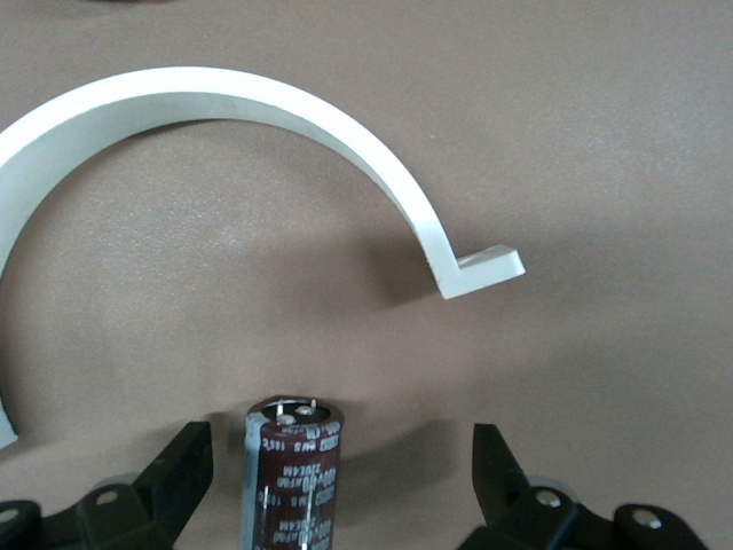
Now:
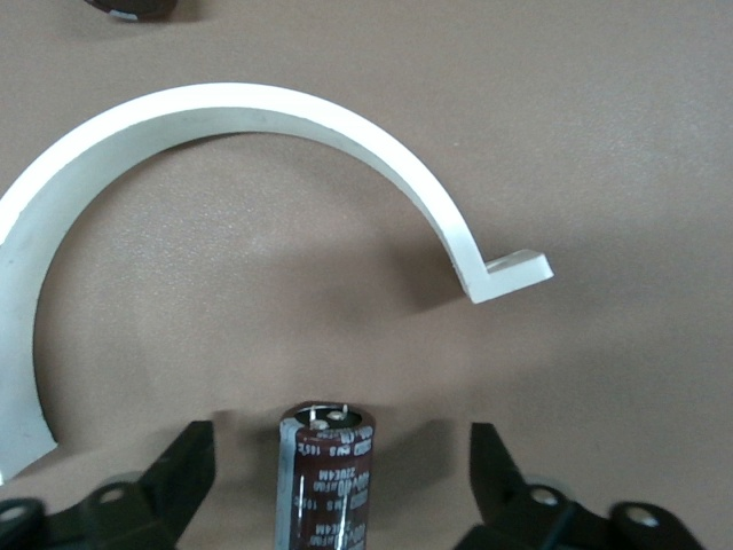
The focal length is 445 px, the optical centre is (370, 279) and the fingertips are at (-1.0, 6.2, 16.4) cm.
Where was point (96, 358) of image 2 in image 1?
[59, 348]
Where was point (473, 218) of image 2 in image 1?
[448, 212]
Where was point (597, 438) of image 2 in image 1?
[569, 436]
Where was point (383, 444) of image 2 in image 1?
[354, 440]
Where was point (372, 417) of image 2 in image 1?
[341, 413]
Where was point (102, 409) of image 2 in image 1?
[65, 401]
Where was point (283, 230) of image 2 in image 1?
[254, 221]
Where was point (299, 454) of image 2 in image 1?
[263, 449]
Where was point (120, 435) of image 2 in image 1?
[84, 428]
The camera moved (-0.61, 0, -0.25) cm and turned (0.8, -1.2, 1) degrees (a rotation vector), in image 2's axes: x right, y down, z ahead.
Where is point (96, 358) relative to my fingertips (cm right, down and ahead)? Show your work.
Match in image 1: (59, 348)
Lens distortion: small
Without the rotation = (59, 348) rotated by (-0.8, 1.2, -1) degrees = (73, 359)
Parallax in x = 73 − 96 = -23 px
Pixels from centre = 73 − 370 = -297 px
Depth = (focal length × move right − pixels from centre × move ahead) ÷ parallax = (445 × (-0.61) − (-297) × (-0.25)) ÷ (-23) = (-271.45 − 74.25) ÷ (-23) = -345.7 ÷ (-23) = 15.0 cm
Right of the camera = (x − centre x) × depth ÷ focal length = (96 − 370) × 15.0 ÷ 445 = -9.2 cm
Down from the camera = (y − centre y) × depth ÷ focal length = (358 − 279) × 15.0 ÷ 445 = 2.7 cm
Offset = (right, down, depth) − fingertips = (-9.2, 2.7, 15.0) − (-1.0, 6.2, 16.4) = (-8.2, -3.5, -1.4) cm
Between the fingers? no
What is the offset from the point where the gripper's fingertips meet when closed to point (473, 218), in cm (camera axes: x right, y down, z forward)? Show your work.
Match in image 1: (448, 212)
Lens distortion: small
Without the rotation = (448, 212) rotated by (-0.8, 1.2, -1) degrees = (456, 217)
Parallax in x = 456 − 473 = -17 px
Pixels from centre = 456 − 370 = 86 px
Depth = (focal length × move right − pixels from centre × move ahead) ÷ parallax = (445 × (-0.61) − 86 × (-0.25)) ÷ (-17) = (-271.45 − (-21.5)) ÷ (-17) = -249.95 ÷ (-17) = 14.7 cm
Right of the camera = (x − centre x) × depth ÷ focal length = (473 − 370) × 14.7 ÷ 445 = 3.4 cm
Down from the camera = (y − centre y) × depth ÷ focal length = (218 − 279) × 14.7 ÷ 445 = -2.0 cm
Offset = (right, down, depth) − fingertips = (3.4, -2.0, 14.7) − (-1.0, 6.2, 16.4) = (4.4, -8.2, -1.7) cm
Between the fingers? no
